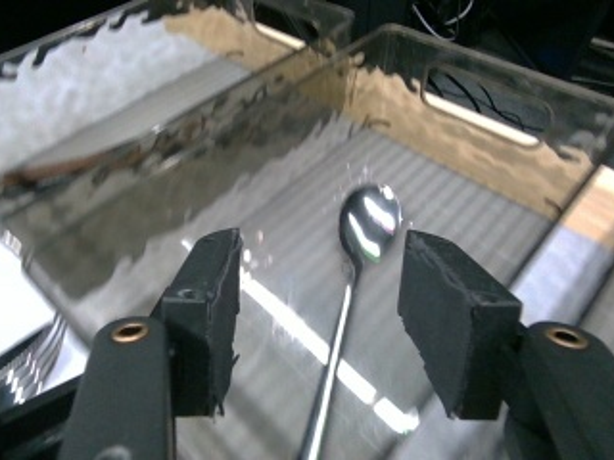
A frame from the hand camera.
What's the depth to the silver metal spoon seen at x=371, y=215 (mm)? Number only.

255

